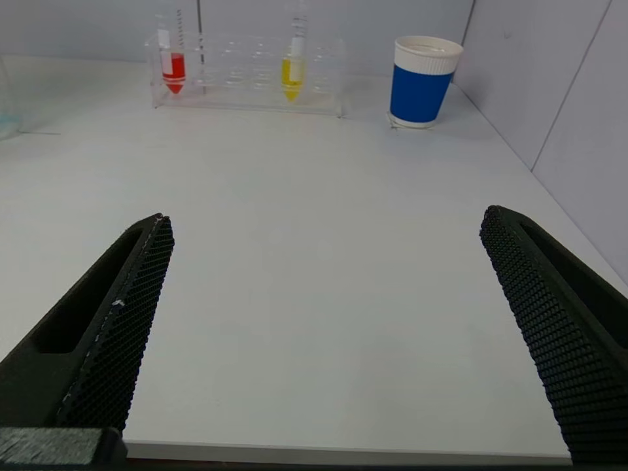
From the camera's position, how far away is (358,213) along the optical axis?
375mm

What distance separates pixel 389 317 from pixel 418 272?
0.178 ft

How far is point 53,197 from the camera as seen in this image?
1.162 feet

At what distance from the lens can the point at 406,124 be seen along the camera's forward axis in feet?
1.726

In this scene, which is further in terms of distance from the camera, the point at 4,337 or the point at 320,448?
the point at 4,337

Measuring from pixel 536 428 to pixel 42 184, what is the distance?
1.361ft

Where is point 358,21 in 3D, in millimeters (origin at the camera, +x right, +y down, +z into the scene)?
(65, -317, 636)

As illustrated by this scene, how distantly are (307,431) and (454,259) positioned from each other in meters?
0.185

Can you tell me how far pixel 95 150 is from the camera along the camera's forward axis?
0.423 m

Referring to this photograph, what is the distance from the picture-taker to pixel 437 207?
0.393 meters

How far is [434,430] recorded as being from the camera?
221 millimetres

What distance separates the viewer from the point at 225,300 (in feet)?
0.918

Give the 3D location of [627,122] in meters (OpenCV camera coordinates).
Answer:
(0.242, -0.088, 0.341)

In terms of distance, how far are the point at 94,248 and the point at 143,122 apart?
227 millimetres

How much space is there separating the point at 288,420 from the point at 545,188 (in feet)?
1.175

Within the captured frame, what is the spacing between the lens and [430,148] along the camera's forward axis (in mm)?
489

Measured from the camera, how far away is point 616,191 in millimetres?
347

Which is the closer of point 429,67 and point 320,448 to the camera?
point 320,448

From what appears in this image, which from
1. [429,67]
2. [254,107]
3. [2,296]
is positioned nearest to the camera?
[2,296]

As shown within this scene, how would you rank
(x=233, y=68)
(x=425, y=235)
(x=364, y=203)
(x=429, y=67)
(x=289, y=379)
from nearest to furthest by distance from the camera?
(x=289, y=379) → (x=425, y=235) → (x=364, y=203) → (x=429, y=67) → (x=233, y=68)

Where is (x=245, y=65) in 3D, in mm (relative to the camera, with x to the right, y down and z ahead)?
(-101, -249, 624)

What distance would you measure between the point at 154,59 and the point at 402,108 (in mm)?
305

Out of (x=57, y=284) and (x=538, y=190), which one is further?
(x=538, y=190)
